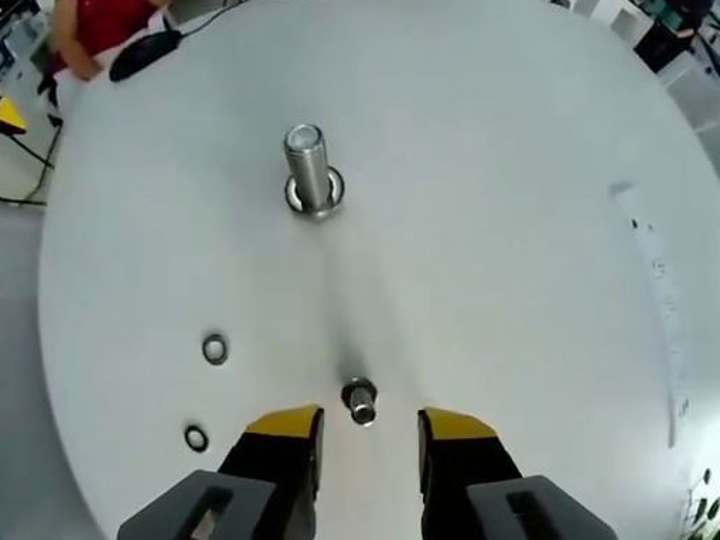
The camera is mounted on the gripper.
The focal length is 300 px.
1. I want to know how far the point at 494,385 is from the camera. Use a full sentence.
As far as I can tell, the point at 494,385 is 16.7 centimetres from the camera.
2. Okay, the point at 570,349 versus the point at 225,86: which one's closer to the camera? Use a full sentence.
Looking at the point at 570,349 and the point at 225,86, what sits nearer the lens is the point at 570,349.
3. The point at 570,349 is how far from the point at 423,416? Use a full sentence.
The straight-line distance between the point at 423,416 and the point at 570,349 is 15.2 centimetres.
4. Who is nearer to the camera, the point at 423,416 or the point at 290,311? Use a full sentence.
Checking the point at 423,416 against the point at 290,311, the one with less depth is the point at 423,416.
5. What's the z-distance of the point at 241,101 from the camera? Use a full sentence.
The range from the camera to the point at 241,101 is 21.9 centimetres.
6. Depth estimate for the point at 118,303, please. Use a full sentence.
The distance from the camera to the point at 118,303 is 17.2 centimetres.
